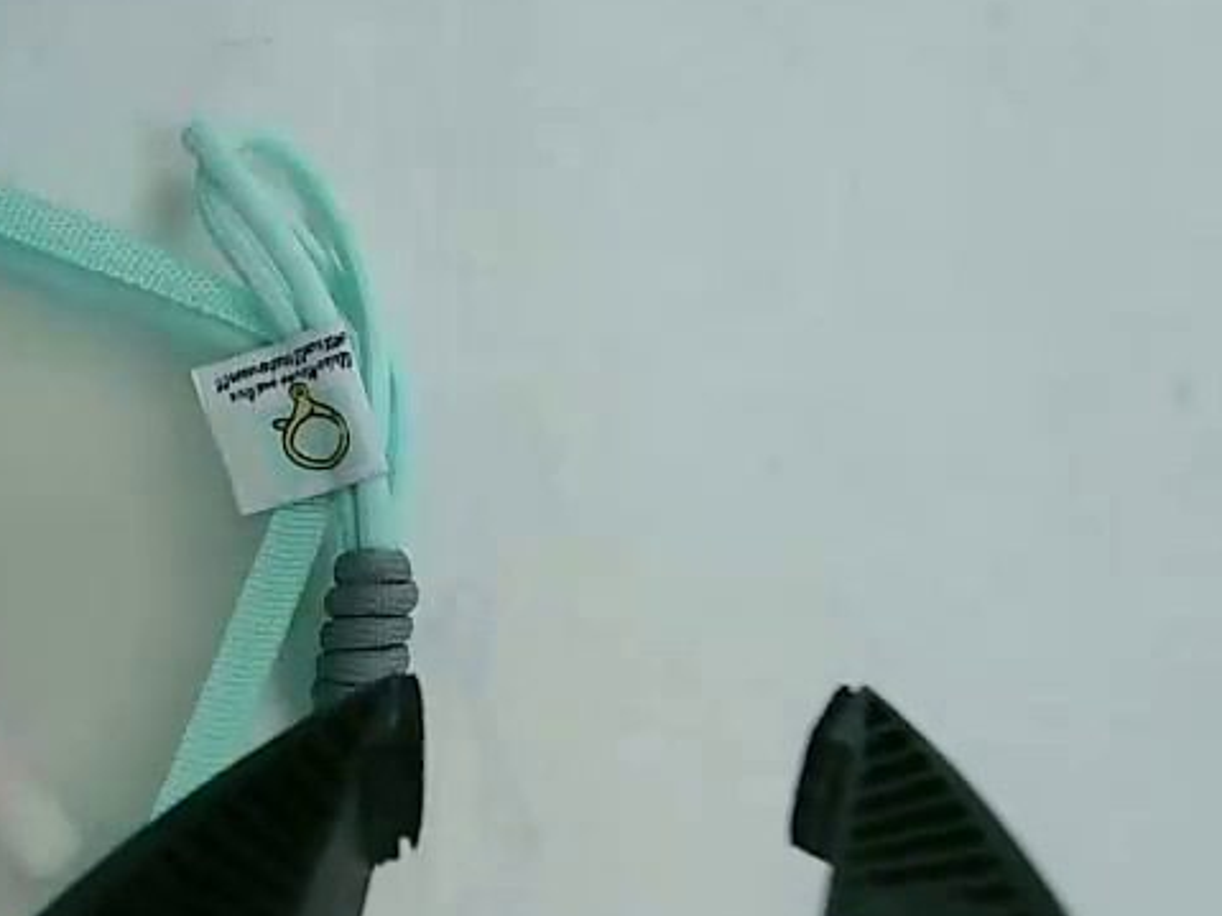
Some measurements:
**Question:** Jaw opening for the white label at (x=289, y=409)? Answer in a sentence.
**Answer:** Measured across, the white label at (x=289, y=409) comes to 3.0 cm.

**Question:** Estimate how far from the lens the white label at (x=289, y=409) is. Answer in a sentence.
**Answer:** Seen from the camera, the white label at (x=289, y=409) lies at a depth of 21.9 cm.

